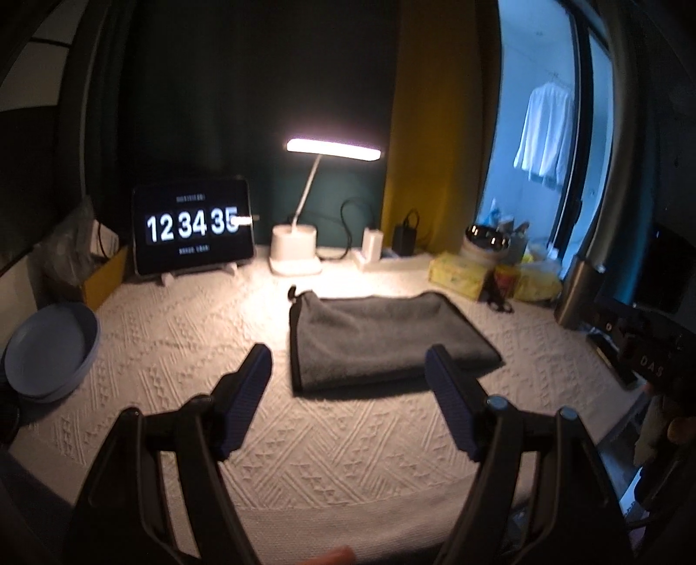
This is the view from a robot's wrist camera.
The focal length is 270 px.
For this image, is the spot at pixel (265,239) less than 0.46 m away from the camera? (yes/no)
No
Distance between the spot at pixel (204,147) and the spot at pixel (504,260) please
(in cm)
73.9 cm
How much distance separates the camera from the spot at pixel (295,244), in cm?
52.8 cm
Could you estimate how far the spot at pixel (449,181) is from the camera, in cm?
55.8 cm
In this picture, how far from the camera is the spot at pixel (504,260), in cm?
58.2 cm
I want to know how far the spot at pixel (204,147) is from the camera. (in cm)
44.4 cm
